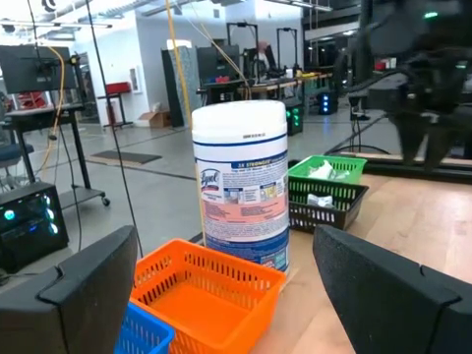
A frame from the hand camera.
Estimate depth: the orange bin @ x=209, y=291.
A. 208 millimeters
B. 115 millimeters
C. 376 millimeters
D. 64 millimeters
C

Is the blue bin @ x=147, y=335 to the gripper's left or to its right?
A. left
B. right
A

How far does the hand need to go straight ahead to be even with the blue bin @ x=147, y=335?
A. 113 millimeters
B. 63 millimeters
A

